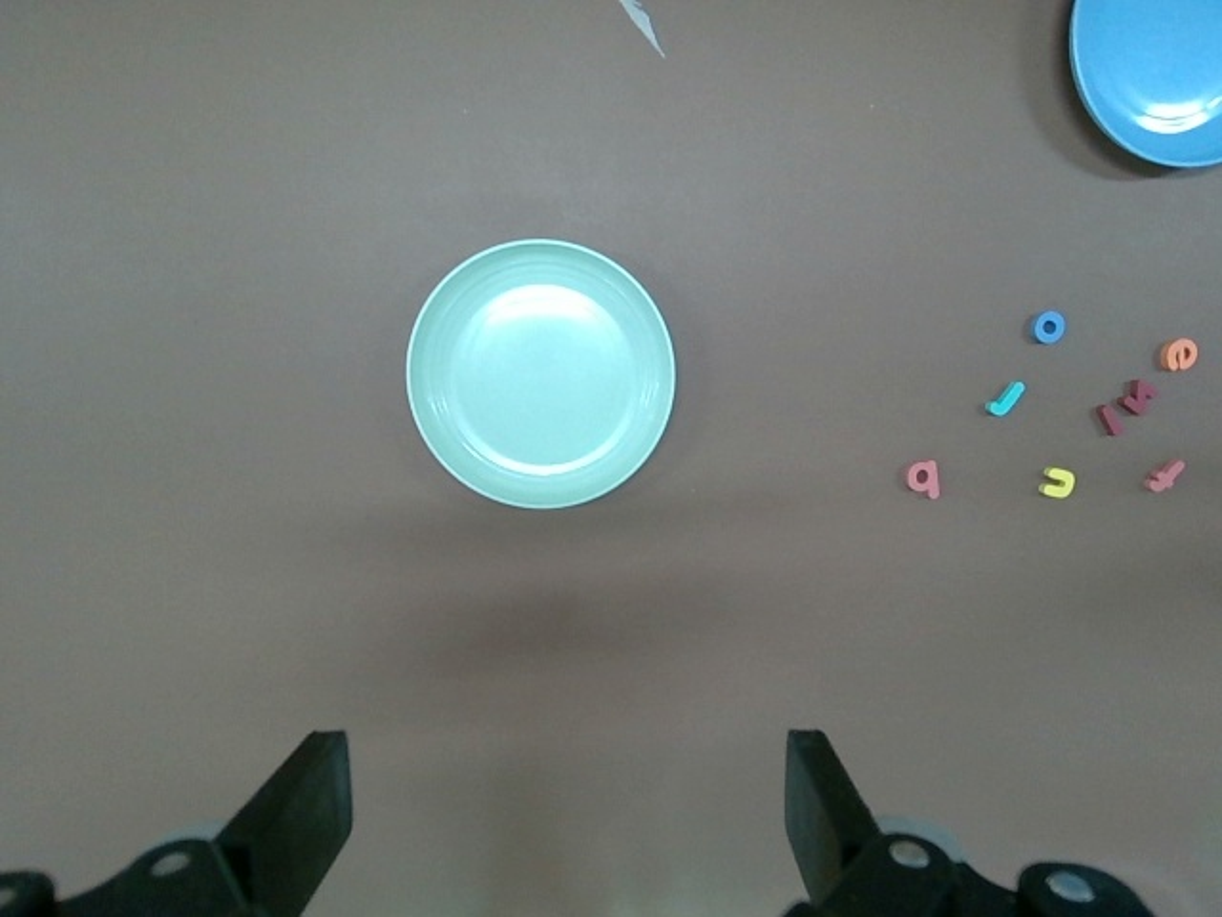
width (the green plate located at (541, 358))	197 millimetres
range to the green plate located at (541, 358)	565 millimetres
